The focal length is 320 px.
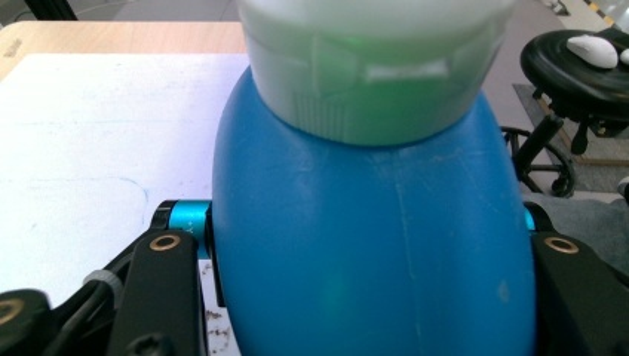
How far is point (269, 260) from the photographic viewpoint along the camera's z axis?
6.7cm

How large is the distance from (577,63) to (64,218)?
0.955m

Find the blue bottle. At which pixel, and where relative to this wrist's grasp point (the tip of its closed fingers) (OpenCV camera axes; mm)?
(371, 245), offset (2, 6, -50)

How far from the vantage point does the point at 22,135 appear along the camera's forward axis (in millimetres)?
305

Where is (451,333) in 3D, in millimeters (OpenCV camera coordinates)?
(26, 29, 61)

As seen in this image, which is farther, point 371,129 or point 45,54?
point 45,54

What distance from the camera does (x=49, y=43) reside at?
427mm

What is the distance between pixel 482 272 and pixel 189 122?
12.36 inches

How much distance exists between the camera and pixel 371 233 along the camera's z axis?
64 millimetres

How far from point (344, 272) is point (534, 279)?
4.4 centimetres

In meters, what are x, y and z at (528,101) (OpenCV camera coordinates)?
(0.936, -0.335, 1.398)

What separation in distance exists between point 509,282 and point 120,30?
0.566m

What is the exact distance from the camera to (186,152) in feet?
0.982

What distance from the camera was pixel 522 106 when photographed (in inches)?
54.09

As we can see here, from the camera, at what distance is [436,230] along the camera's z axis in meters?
0.065

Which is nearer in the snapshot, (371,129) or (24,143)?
(371,129)

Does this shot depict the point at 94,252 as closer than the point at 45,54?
Yes

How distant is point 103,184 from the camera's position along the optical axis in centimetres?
27.4
